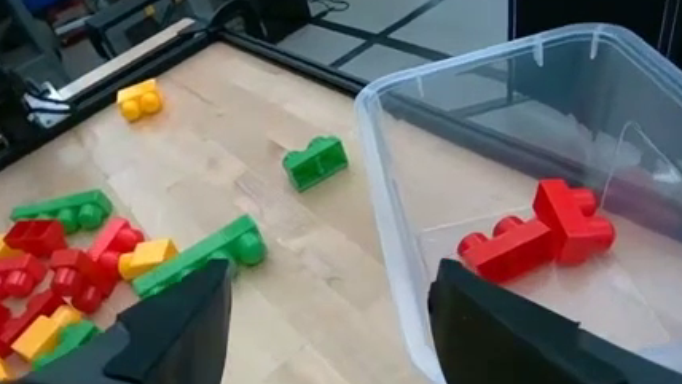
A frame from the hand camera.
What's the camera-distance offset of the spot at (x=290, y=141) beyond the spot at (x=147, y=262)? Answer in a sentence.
It's 5.8 in farther away.
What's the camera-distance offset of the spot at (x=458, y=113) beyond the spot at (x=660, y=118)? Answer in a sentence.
It's 3.9 in farther away.
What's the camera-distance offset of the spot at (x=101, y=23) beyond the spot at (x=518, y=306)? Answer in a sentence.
It's 85.8 in farther away.
